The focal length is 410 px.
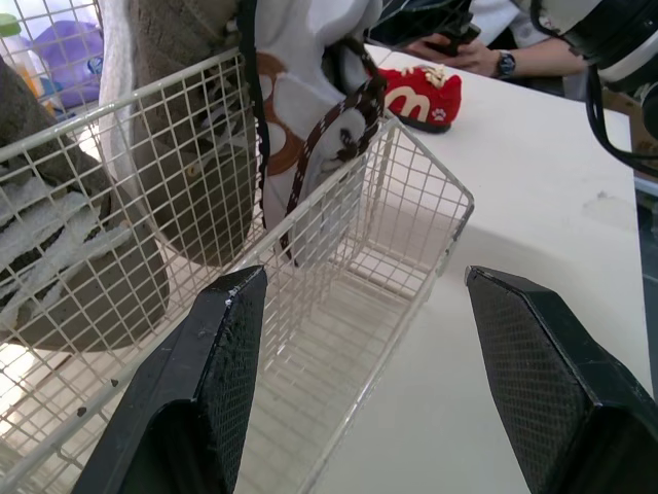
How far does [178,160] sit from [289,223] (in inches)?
3.43

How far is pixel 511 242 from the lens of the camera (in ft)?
1.30

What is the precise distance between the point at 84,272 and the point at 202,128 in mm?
95

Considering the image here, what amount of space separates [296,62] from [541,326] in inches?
6.18

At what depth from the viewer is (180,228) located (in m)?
0.25

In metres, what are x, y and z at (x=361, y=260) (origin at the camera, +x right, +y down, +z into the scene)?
(0.028, 0.014, 0.362)

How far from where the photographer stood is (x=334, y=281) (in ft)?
1.12

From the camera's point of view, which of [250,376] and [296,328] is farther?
[296,328]

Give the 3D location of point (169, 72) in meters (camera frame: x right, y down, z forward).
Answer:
(-0.078, -0.083, 0.195)

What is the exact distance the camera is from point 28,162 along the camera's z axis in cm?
15.1

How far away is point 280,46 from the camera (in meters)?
0.18

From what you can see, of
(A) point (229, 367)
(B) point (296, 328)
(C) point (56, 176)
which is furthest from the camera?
(B) point (296, 328)

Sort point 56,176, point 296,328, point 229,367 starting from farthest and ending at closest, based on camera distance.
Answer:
point 296,328 > point 56,176 > point 229,367

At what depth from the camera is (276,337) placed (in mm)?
294

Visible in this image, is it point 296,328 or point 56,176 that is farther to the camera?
point 296,328

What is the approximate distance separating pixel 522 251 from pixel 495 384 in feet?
1.11

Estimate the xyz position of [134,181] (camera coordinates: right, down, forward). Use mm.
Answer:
(-104, -34, 215)

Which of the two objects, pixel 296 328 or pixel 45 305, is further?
pixel 296 328

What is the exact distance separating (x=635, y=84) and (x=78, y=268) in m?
0.36

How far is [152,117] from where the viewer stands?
0.20m

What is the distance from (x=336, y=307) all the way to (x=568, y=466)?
265mm

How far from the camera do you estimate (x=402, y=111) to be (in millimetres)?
520

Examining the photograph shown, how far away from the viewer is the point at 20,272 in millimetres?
164
